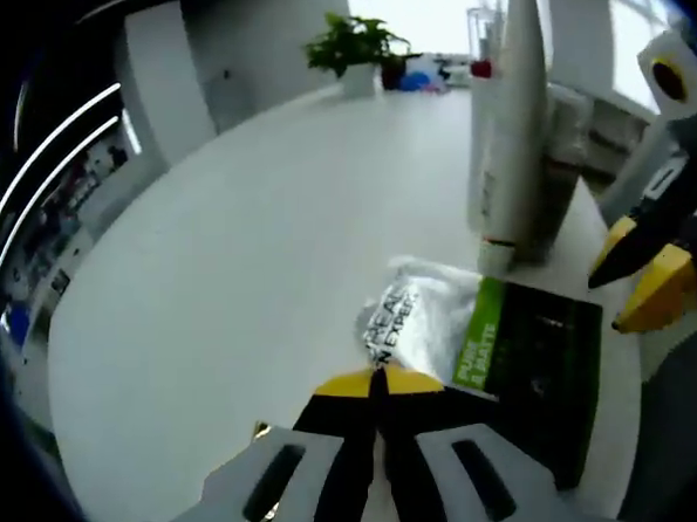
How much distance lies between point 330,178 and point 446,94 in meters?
0.628

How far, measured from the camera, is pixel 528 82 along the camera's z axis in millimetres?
58

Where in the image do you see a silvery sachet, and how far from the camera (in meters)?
[405, 314], 0.144 meters

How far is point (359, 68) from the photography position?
68.0cm

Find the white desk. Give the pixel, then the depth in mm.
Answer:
[239, 255], 226 mm

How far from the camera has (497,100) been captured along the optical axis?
0.081 meters

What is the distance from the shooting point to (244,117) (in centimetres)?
243.6

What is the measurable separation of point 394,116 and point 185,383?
554mm

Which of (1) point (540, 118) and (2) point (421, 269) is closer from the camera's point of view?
(1) point (540, 118)

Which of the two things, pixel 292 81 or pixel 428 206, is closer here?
pixel 428 206

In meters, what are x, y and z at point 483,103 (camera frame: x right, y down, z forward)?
(0.075, -0.091, 0.106)

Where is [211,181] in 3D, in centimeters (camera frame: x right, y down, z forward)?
(-26.9, -15.2, 41.5)

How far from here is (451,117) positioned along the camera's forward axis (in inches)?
16.14

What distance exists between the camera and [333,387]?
87mm

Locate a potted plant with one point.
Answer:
[354,47]

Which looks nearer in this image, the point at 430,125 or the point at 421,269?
the point at 421,269

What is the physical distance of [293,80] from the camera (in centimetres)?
200.7

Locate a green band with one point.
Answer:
[479, 335]

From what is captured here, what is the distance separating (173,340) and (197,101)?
285.3 centimetres

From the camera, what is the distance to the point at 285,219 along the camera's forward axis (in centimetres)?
25.0

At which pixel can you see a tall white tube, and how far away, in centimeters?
[506, 150], 8.9 centimeters

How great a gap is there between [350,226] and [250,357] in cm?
13.5
